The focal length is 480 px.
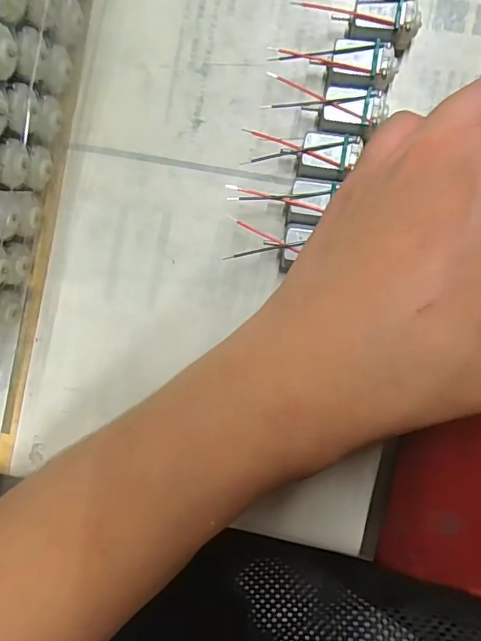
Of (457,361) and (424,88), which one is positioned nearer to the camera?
(457,361)

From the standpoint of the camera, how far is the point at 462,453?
19.3 centimetres

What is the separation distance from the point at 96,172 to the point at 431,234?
0.518ft

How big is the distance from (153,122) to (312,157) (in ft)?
0.25

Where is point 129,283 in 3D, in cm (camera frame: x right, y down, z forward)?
(-5.1, -1.7, 22.3)

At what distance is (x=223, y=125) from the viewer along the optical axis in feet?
0.72

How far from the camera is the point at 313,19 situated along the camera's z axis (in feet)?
0.70

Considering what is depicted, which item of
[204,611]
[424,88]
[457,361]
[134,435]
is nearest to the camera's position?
[457,361]

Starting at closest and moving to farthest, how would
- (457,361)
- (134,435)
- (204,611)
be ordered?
(457,361), (134,435), (204,611)

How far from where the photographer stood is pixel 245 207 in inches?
8.57

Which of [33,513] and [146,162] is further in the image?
[146,162]

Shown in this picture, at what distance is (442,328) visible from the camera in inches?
5.05

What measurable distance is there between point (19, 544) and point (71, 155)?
0.17 meters

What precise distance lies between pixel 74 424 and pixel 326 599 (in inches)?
6.91

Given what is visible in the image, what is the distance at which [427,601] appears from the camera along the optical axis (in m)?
0.26

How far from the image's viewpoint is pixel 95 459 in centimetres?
17.1

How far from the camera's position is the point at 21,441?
0.23 meters

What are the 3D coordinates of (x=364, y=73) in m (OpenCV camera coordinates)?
(0.051, -0.103, 0.200)

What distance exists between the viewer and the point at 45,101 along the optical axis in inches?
8.31

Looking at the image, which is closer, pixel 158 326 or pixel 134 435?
pixel 134 435

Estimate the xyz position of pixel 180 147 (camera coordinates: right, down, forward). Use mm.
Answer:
(-28, -79, 220)

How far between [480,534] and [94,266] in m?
0.20
